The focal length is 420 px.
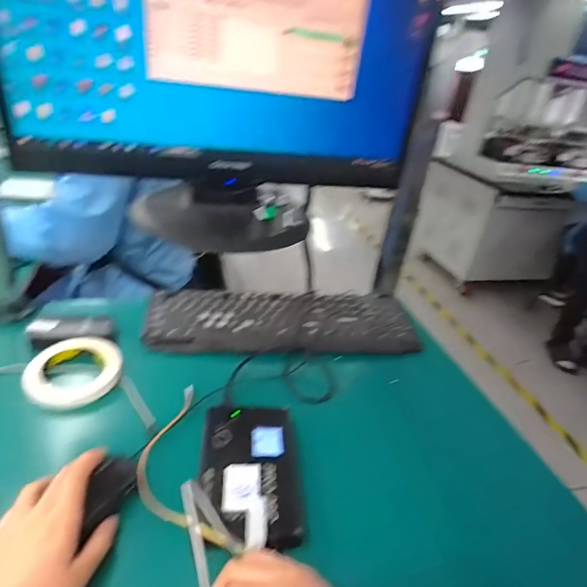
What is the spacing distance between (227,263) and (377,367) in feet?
4.696

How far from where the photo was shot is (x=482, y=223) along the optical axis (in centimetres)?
233.0

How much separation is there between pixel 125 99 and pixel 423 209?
2494 mm

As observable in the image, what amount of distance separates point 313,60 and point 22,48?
309 millimetres

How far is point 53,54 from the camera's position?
434 millimetres

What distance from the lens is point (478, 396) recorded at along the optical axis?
0.571 metres

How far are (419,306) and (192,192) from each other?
5.925 ft

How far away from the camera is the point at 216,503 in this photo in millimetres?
390

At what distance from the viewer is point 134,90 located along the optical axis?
0.469 m

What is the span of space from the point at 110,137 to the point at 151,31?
12.3cm

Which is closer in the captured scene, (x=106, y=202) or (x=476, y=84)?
(x=106, y=202)

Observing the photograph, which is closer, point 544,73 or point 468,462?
point 468,462

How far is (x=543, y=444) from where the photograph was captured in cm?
166.1

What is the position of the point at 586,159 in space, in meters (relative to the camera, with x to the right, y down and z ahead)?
(1.464, -0.670, 2.089)

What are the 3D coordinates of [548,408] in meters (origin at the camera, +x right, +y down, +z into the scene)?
(1.144, 0.513, 1.874)

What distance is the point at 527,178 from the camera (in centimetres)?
211.9

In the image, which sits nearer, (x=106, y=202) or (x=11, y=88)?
(x=11, y=88)

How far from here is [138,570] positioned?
13.92 inches

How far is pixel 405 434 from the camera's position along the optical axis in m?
0.550

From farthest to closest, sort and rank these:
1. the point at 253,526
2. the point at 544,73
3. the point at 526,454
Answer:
1. the point at 544,73
2. the point at 526,454
3. the point at 253,526

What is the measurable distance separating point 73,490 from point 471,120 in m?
2.754

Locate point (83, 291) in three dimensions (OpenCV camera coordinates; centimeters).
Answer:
(-48.6, -0.4, 96.9)

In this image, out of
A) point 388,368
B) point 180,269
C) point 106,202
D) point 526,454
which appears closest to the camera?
point 526,454
